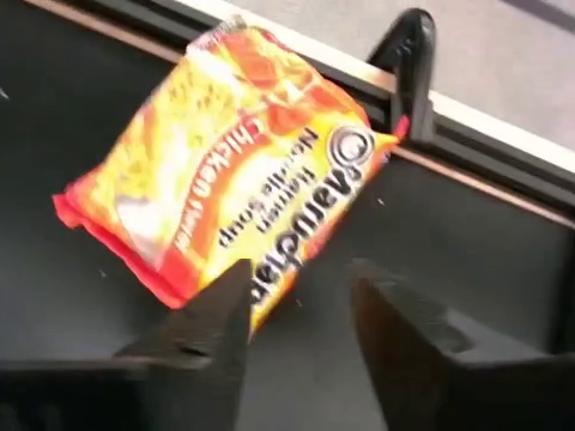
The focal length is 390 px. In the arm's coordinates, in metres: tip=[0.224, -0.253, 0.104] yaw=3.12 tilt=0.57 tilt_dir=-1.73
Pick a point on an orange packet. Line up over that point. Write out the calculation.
Orange packet: at (222, 198)
Spot straight below the gripper: (282, 286)
Error right in the picture ≈ -0.028 m
Error up in the picture ≈ 0.040 m
Picture right, in the arm's axes = (cos(yaw), sin(yaw)) = (cos(3.12), sin(3.12)) = (-1.000, 0.022)
Picture up, in the arm's axes = (-sin(yaw), cos(yaw)) = (-0.022, -1.000)
Move = error right × picture right + error up × picture up = -0.028 × (-1.000, 0.022) + 0.040 × (-0.022, -1.000) = (0.027, -0.041) m
New position = tip + move = (0.224, -0.253) + (0.027, -0.041) = (0.251, -0.294) m
Distance to move = √(0.027² + (-0.041)²) = 0.049 m
Lined up to begin with (within 0.02 m)? 0.049 ≥ 0.02, so no
